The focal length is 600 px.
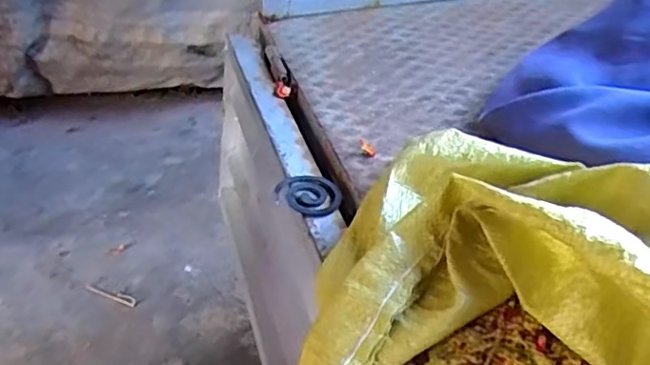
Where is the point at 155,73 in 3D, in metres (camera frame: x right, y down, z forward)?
(-0.571, -0.366, 2.017)

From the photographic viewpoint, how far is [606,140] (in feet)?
1.66

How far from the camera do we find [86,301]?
4.391 ft

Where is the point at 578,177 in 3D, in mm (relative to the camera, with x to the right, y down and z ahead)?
(195, -4, 471)

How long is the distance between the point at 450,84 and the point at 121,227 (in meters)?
1.12

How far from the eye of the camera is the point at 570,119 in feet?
1.74

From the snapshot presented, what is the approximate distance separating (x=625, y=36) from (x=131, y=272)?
1.15 meters

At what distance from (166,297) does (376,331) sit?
98.5 centimetres

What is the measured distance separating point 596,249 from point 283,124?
413mm

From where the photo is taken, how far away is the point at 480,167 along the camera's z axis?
0.51 m

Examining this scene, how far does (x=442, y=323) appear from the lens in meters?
0.41

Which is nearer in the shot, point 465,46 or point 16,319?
point 465,46

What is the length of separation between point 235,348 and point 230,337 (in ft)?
0.10

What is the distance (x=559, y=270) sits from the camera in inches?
16.81

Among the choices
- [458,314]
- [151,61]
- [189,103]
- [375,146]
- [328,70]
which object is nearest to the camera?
[458,314]

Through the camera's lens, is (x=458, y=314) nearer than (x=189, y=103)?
Yes

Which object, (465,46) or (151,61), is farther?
(151,61)

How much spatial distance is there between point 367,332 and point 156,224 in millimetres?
1227

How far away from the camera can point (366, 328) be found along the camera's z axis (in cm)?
42.6

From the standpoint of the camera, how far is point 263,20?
0.94m

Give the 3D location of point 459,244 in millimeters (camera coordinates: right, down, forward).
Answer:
(101, 46, 453)

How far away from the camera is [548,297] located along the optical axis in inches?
16.48

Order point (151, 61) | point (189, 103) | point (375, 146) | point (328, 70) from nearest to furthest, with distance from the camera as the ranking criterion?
point (375, 146) → point (328, 70) → point (151, 61) → point (189, 103)
